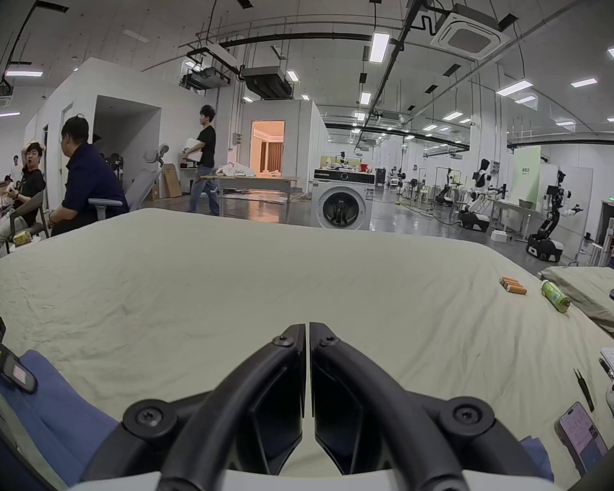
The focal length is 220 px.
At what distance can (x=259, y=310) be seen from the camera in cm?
41.5

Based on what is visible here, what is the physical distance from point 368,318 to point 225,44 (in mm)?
5656

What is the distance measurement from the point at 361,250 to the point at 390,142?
25.277 feet

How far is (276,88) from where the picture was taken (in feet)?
16.952

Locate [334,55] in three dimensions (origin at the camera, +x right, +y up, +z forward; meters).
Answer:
(0.918, 6.577, 5.806)

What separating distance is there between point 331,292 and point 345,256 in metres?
0.236

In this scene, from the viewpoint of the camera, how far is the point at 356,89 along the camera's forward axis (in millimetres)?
7070

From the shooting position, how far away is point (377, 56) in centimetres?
327.3

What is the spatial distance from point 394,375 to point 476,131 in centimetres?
769.9

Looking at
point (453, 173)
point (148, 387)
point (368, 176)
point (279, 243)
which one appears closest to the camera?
point (148, 387)

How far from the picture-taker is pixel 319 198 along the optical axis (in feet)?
6.769

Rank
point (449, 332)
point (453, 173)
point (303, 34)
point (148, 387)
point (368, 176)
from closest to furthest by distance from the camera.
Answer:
point (148, 387) < point (449, 332) < point (368, 176) < point (303, 34) < point (453, 173)

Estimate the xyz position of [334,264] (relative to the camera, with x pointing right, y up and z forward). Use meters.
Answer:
(0.081, -0.056, 0.643)

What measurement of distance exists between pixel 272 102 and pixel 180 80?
118.80 inches

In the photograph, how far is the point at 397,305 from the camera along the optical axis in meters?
0.450

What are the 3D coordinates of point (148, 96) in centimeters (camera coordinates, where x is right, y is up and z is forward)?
(-372.4, 334.3, 348.5)

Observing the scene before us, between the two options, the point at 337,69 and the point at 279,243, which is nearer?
the point at 279,243

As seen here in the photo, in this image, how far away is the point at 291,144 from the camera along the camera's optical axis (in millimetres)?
6432

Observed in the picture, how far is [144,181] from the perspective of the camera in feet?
4.448

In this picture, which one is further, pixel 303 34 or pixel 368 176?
pixel 303 34

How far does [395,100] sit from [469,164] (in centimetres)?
394.9

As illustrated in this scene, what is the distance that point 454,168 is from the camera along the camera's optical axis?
21.063ft
